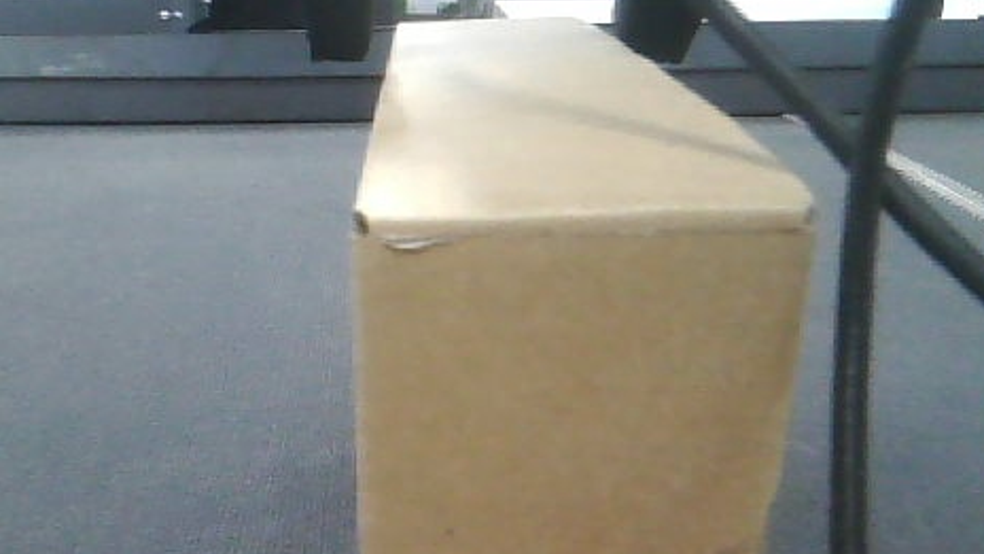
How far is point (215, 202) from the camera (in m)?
0.750
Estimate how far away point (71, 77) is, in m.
0.955
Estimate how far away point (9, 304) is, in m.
0.571
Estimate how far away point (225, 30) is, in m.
2.526
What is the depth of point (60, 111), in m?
0.969
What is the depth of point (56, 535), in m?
0.349
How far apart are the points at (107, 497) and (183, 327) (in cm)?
17.8
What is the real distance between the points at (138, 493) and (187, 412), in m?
0.068
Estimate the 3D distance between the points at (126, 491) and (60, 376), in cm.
11.8
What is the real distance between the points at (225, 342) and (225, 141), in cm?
48.8
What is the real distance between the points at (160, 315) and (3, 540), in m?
0.218
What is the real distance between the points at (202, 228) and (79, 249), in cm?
8.1
